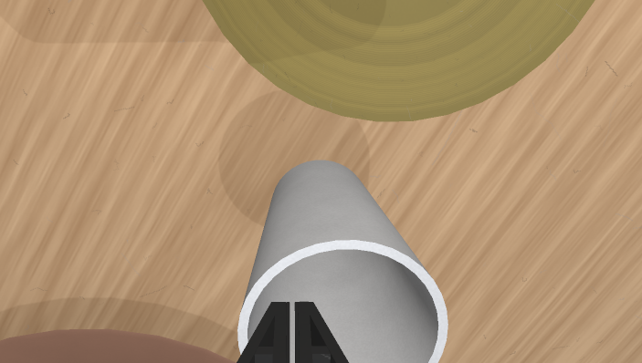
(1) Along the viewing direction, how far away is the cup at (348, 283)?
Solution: 250 millimetres.
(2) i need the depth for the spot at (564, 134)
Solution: 275 millimetres.
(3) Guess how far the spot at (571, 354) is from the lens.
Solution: 319 millimetres.
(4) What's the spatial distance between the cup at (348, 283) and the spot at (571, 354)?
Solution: 150 millimetres.
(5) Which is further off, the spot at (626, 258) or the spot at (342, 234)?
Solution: The spot at (626, 258).
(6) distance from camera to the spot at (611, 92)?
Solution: 269 millimetres.
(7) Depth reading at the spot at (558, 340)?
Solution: 316 millimetres.
